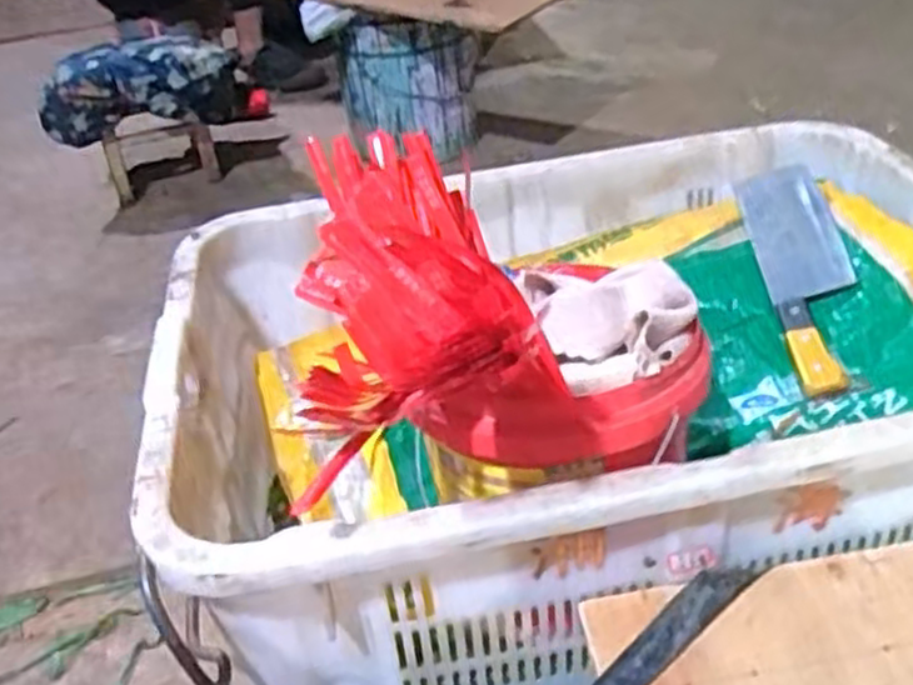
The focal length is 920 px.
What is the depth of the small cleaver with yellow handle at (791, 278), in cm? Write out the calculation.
Opposite edges: (772, 170), (846, 388)
Physical span ~ 19.2 cm
Apparent span = sqrt((846 - 772)**2 + (388 - 170)**2) = 230 px
Distance = focal length * physical span / apparent span = 920 * 19.2 / 230 = 76.8 cm
